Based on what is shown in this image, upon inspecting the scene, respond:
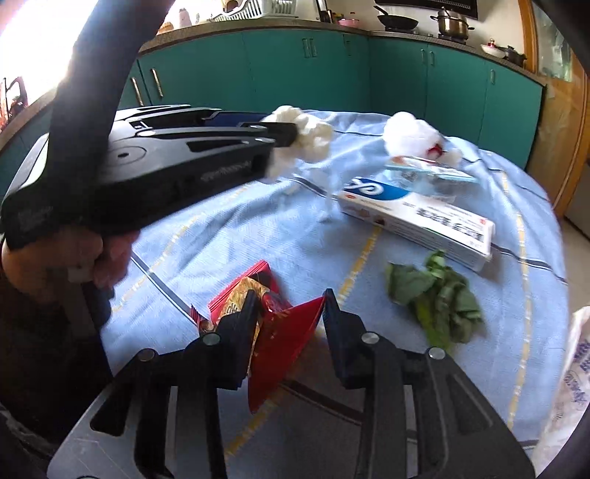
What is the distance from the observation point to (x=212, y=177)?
0.073 metres

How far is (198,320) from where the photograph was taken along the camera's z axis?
0.146 m

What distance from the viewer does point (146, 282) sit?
0.575 feet

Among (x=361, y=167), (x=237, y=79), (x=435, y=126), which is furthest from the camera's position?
(x=435, y=126)

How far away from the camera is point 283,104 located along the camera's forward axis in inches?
32.80

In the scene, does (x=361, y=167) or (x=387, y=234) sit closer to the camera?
(x=387, y=234)

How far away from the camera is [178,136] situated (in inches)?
2.78

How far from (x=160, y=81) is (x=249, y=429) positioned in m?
0.720

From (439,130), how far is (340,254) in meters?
1.656

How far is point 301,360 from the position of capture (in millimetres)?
120

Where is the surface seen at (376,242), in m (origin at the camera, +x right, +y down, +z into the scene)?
(0.068, 0.003, 0.174)

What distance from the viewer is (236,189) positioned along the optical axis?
256mm

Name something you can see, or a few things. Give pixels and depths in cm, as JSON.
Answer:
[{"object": "red snack wrapper", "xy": [280, 346], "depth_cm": 10.5}, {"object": "tissue", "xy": [309, 136], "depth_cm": 15.5}]

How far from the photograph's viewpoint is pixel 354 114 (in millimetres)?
353

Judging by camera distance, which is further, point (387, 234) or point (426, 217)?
point (387, 234)

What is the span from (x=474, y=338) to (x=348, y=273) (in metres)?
0.107

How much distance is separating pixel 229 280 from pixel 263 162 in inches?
4.26

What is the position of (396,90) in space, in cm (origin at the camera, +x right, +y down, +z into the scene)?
(74.1, -105.4, 122.5)
